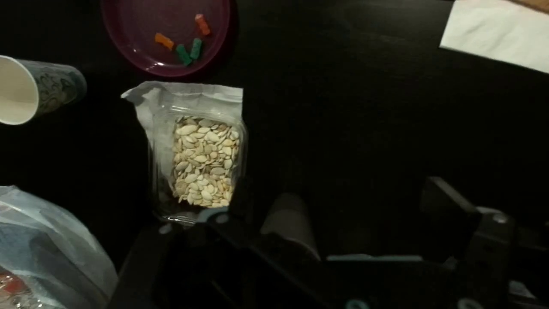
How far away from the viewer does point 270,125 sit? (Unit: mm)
498
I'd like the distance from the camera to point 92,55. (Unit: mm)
493
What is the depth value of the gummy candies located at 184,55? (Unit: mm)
473
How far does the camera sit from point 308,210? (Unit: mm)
535
